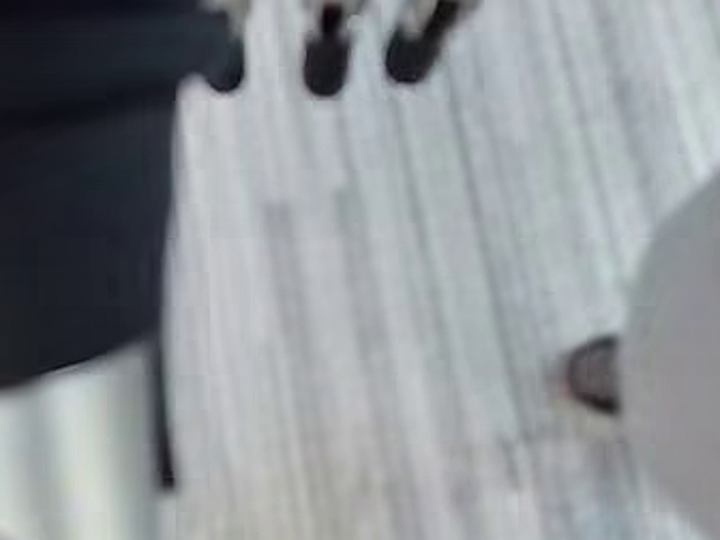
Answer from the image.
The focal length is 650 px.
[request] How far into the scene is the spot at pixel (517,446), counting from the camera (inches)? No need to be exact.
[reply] 21in
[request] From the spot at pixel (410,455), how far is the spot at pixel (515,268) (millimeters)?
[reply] 171mm
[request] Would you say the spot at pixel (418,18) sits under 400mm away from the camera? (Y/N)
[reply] Y
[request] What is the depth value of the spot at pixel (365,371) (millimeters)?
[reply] 567mm
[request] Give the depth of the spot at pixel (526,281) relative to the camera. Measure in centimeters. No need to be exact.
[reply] 55cm
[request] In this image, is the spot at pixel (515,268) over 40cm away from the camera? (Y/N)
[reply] Y
